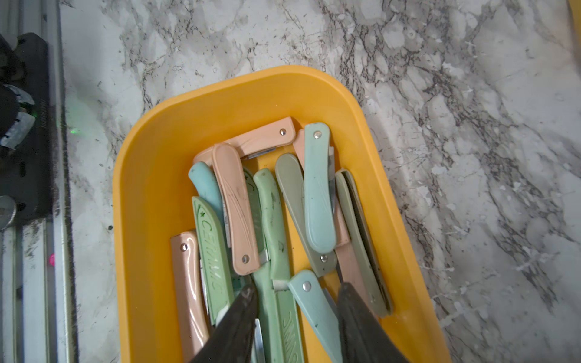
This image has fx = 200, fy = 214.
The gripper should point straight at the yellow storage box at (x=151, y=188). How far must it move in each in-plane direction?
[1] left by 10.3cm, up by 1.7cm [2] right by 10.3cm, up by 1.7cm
[1] left by 10.3cm, up by 1.7cm
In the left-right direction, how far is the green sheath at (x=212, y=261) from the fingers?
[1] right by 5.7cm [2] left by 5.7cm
[2] left by 5.7cm
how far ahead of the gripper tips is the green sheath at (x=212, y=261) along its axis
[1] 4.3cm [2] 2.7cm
[1] 4.3cm
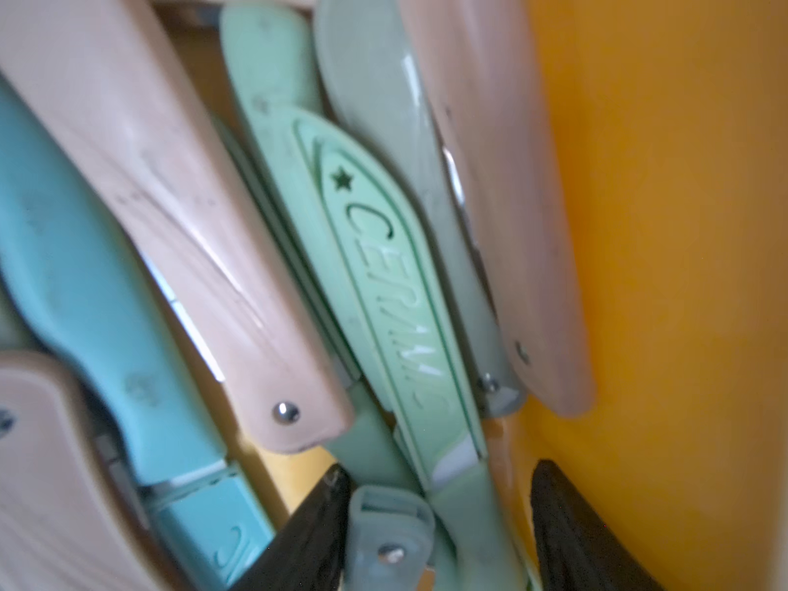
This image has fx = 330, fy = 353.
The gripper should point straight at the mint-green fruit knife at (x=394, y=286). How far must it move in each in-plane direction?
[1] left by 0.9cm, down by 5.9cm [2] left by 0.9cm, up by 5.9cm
[2] left by 0.9cm, up by 5.9cm
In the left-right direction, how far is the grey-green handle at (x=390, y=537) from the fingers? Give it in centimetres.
Left by 1.1cm.
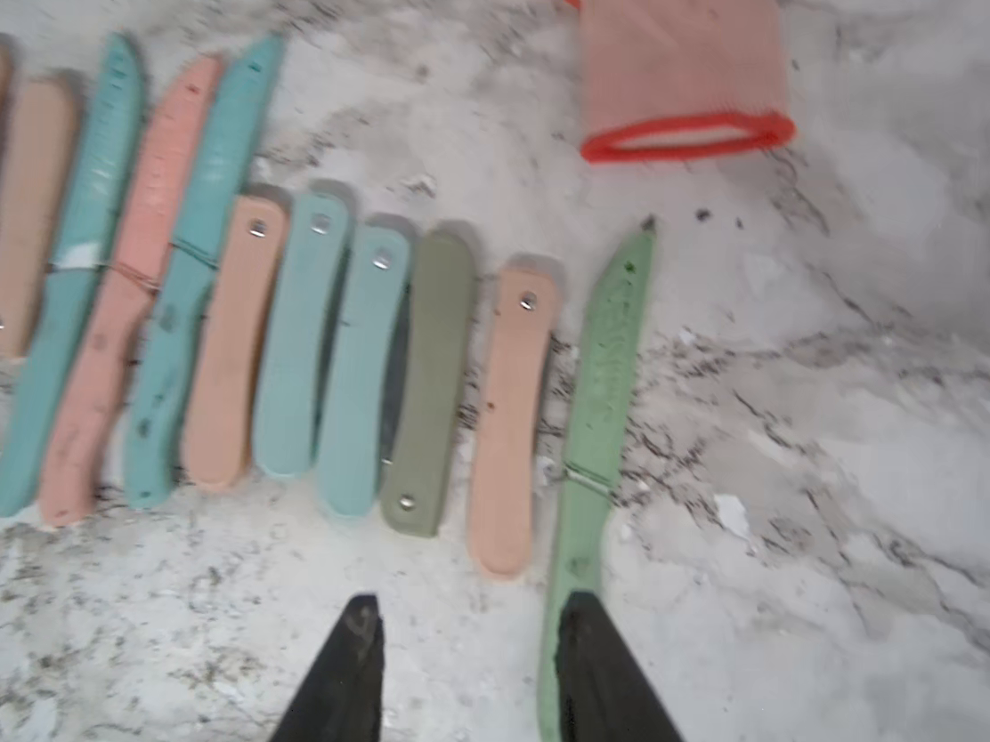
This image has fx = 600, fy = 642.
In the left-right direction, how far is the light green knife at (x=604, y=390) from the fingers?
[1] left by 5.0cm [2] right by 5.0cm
[2] right by 5.0cm
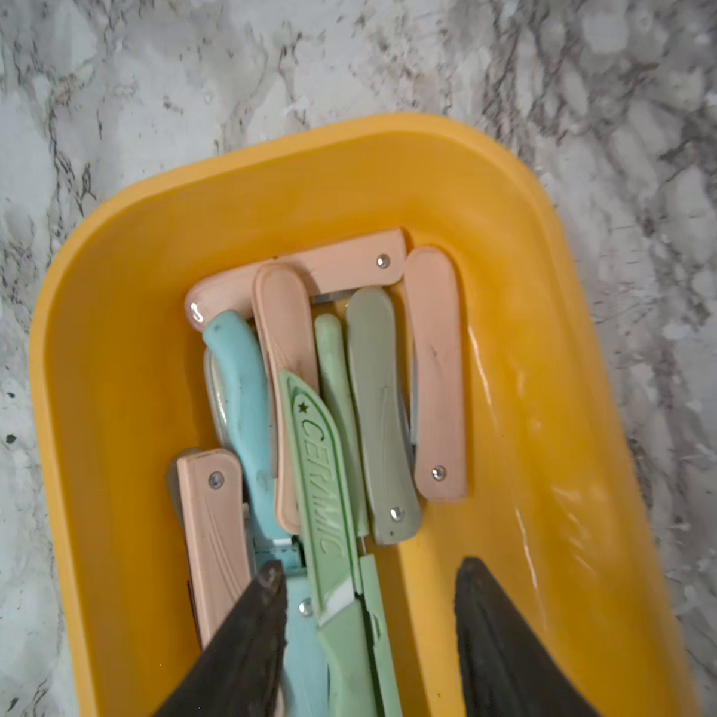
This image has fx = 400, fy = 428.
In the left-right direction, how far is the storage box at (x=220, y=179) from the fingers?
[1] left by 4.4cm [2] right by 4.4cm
[1] left by 4.4cm
